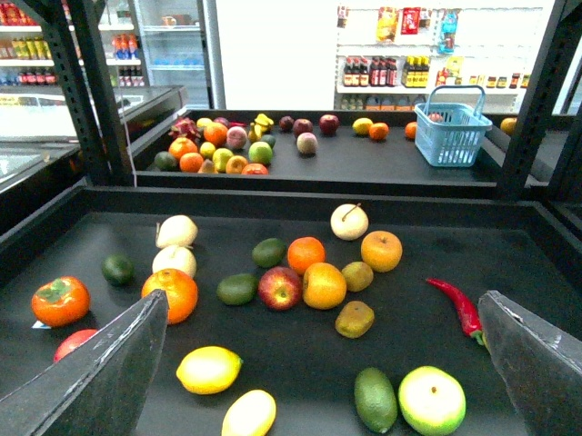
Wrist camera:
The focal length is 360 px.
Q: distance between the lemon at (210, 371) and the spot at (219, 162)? Close to 84.6 centimetres.
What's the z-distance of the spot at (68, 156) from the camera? Close to 109.8 centimetres.
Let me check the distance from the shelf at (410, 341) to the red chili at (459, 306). Estimated: 12.6 centimetres.
